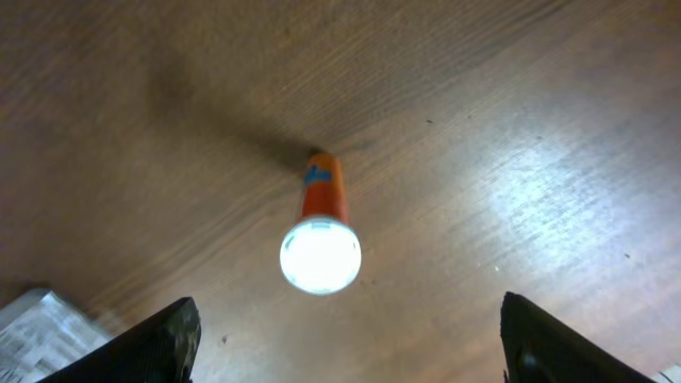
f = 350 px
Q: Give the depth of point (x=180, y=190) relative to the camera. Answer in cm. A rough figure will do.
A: Approx. 28 cm
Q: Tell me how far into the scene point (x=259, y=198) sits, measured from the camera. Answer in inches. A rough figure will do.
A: Approx. 11 in
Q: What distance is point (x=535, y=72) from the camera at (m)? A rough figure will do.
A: Approx. 0.25 m
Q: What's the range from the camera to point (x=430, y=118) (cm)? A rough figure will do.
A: Approx. 26 cm
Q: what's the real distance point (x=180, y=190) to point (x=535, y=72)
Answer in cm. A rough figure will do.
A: Approx. 29 cm
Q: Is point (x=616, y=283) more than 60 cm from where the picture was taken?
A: No
